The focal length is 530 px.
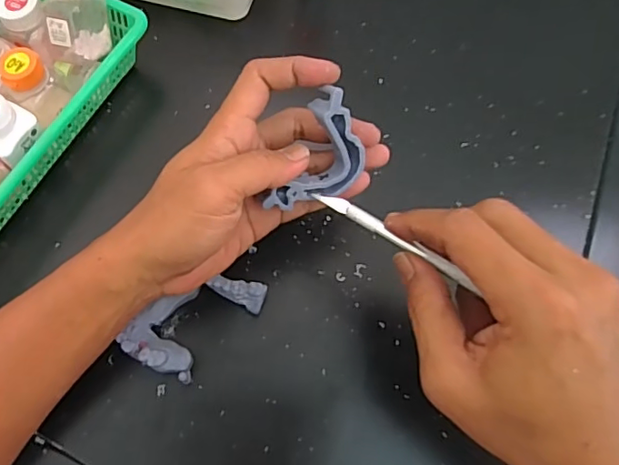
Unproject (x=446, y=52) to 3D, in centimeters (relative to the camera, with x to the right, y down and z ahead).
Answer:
(11.5, -15.5, 46.4)

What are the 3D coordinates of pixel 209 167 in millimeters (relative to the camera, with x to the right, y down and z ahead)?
(-53, -34, 272)

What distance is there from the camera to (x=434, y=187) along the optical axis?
0.421 metres

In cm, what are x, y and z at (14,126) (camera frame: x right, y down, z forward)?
(-21.4, -7.5, 34.8)

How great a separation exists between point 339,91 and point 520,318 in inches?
5.66

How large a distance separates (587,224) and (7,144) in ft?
1.384

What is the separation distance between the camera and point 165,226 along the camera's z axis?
0.906 feet

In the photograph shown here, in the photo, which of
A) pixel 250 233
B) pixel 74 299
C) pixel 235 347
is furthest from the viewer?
pixel 235 347

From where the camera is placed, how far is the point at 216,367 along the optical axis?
36.7 centimetres

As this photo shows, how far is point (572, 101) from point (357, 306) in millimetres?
247

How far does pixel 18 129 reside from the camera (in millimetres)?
350

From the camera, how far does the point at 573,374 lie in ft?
0.802

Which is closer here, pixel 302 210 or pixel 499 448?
pixel 499 448

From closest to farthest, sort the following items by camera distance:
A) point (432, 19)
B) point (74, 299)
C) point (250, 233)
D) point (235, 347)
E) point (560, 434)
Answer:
point (560, 434)
point (74, 299)
point (250, 233)
point (235, 347)
point (432, 19)

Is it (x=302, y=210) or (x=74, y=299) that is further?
(x=302, y=210)

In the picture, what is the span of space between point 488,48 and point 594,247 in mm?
179

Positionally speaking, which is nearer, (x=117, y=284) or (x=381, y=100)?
(x=117, y=284)

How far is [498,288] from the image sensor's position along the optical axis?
9.80 inches

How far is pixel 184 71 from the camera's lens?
0.486 meters

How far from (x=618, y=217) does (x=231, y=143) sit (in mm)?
294

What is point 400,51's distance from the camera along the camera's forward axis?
0.461 metres

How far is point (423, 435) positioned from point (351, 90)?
25.8 centimetres

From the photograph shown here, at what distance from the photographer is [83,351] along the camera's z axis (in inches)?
11.97
